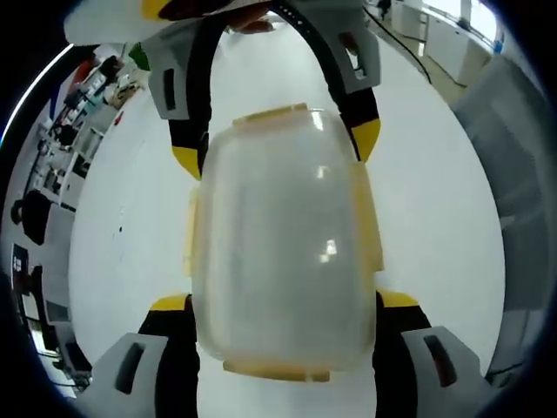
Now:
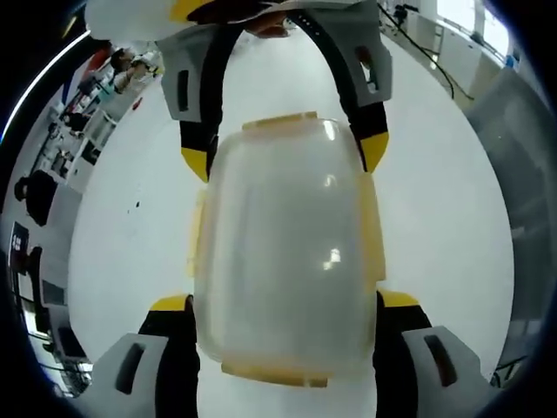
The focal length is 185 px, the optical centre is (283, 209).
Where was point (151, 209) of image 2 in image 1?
[140, 222]
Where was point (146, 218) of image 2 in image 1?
[136, 231]
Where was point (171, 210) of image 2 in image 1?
[156, 224]
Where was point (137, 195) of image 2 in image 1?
[128, 207]
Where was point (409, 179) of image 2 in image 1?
[393, 190]
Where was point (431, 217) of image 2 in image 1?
[416, 232]
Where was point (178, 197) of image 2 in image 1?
[163, 211]
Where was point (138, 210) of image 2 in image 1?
[129, 222]
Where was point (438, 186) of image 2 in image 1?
[427, 196]
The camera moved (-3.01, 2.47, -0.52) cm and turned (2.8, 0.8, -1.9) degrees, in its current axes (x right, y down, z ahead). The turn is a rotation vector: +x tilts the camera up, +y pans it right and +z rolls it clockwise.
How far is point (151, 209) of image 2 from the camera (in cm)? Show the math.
In image 1: (140, 222)
Lens distortion: too large to triangulate
Depth: about 23.3 cm
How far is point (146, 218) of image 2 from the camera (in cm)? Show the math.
In image 1: (136, 231)
Lens distortion: too large to triangulate
Depth: about 23.0 cm
